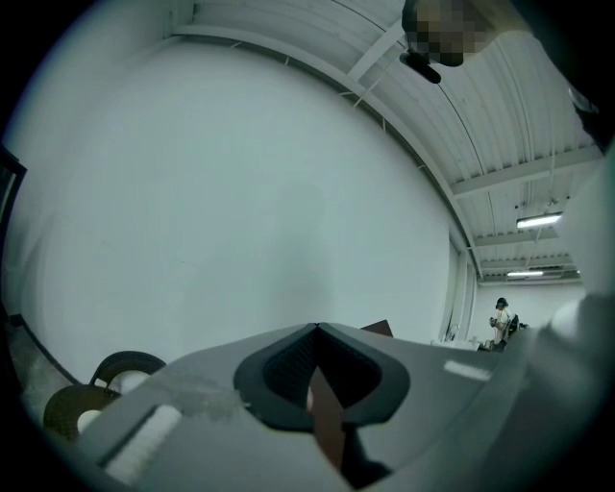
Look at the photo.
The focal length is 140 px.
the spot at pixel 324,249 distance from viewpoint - 25.8 inches
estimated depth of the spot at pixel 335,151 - 30.2 inches
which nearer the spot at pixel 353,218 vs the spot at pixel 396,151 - the spot at pixel 353,218
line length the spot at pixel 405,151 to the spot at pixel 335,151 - 44.0 inches
